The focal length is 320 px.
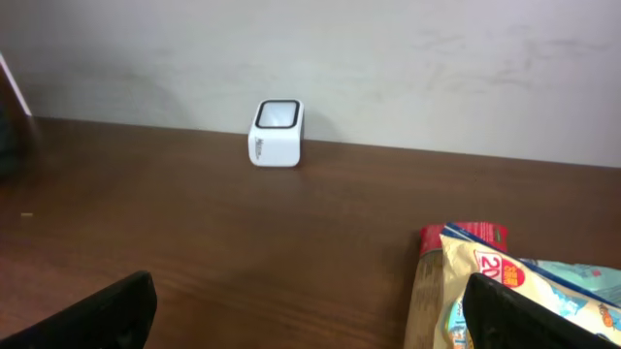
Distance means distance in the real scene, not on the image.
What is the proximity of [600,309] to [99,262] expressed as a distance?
0.467m

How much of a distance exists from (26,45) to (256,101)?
638 millimetres

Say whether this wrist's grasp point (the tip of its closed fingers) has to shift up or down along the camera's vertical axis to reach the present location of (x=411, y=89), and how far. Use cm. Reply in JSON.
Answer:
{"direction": "up", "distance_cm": 18.7}

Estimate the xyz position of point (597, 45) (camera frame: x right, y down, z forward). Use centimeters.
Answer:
(43.0, -19.0, 46.4)

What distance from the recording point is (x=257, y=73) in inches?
25.30

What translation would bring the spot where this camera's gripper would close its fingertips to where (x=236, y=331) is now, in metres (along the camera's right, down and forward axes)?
(-0.064, 0.107, 0.187)

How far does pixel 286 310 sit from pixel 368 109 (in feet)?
1.395

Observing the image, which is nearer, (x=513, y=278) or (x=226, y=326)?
(x=513, y=278)

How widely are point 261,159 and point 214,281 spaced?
268mm

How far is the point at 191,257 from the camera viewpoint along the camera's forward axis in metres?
0.367

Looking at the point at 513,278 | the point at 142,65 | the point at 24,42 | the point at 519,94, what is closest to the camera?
the point at 513,278

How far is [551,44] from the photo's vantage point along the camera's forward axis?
479mm

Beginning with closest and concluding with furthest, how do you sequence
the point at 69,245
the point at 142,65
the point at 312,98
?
the point at 69,245 → the point at 312,98 → the point at 142,65

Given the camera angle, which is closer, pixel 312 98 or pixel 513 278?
pixel 513 278

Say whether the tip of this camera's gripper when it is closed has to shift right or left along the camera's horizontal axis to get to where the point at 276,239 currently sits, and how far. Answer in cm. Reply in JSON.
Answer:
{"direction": "left", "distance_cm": 3.9}

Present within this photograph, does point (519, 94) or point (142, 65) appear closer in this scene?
point (519, 94)

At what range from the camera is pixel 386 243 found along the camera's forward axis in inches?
15.00

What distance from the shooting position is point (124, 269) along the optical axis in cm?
35.4

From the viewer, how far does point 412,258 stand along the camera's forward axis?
0.358 metres

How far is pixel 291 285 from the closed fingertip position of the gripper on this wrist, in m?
0.248

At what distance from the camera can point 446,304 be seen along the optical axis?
22.9 cm

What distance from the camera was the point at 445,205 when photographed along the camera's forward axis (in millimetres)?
449

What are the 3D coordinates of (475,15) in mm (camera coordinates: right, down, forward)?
(265, -248, 490)

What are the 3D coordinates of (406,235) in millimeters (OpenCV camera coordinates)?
(123, 77, 393)

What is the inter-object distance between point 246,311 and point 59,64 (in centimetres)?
85.5

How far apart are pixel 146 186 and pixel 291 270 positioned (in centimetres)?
31.9

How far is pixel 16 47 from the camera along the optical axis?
805mm
